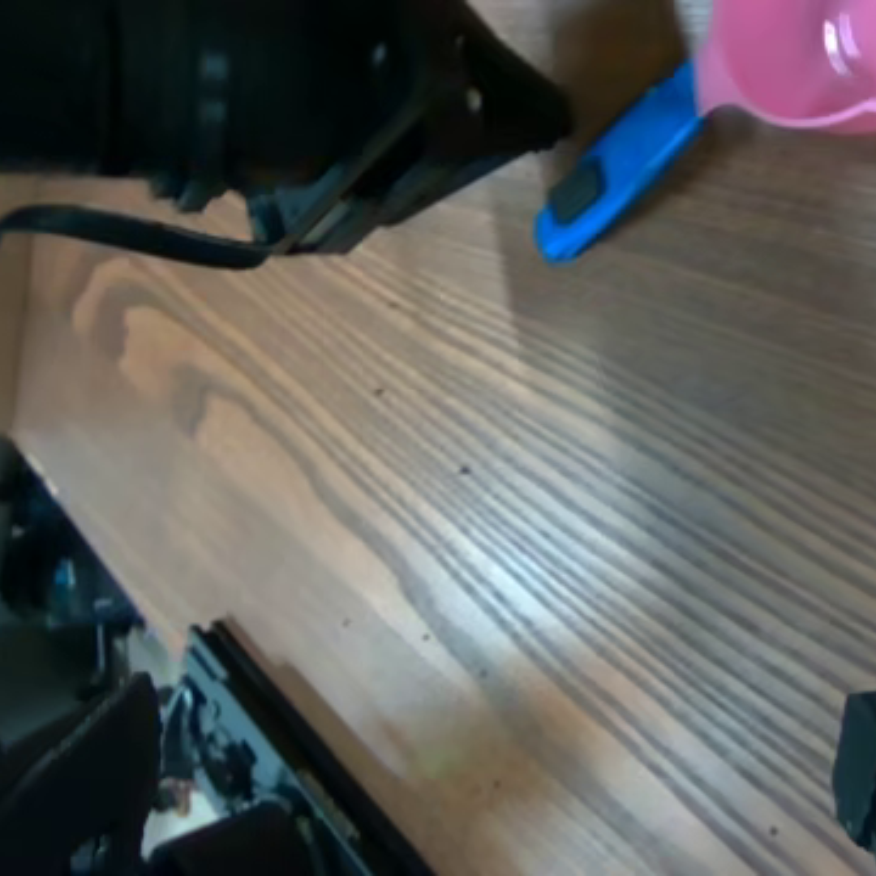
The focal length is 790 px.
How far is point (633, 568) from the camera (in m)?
0.264
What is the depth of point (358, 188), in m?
0.216
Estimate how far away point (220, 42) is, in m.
0.173
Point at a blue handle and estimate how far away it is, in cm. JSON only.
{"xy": [655, 130], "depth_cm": 23.9}
